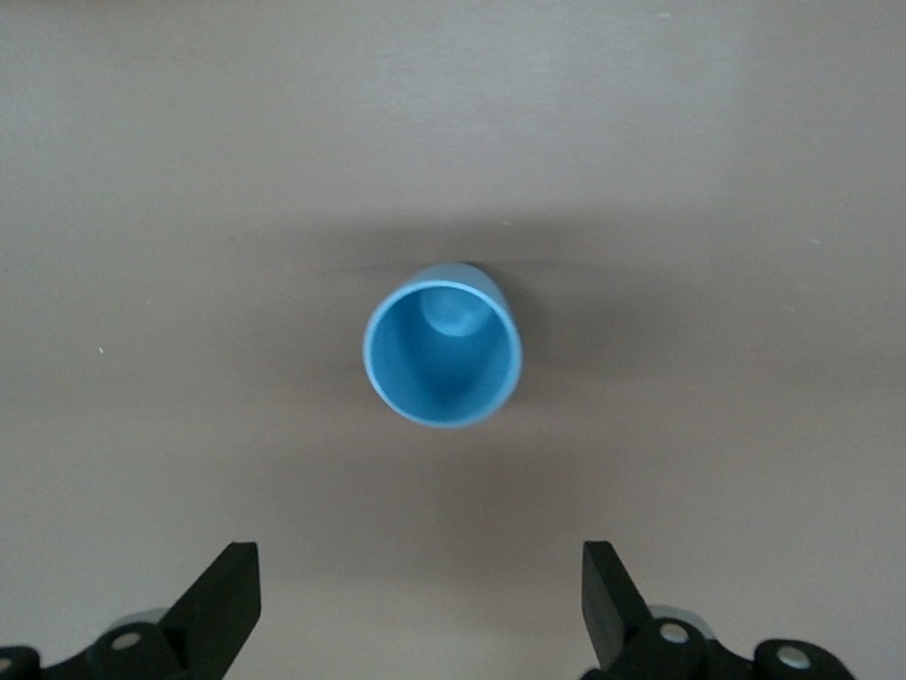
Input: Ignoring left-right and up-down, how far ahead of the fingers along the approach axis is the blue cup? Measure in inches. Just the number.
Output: 8.4
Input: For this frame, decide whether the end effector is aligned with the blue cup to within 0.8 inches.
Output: Nope.
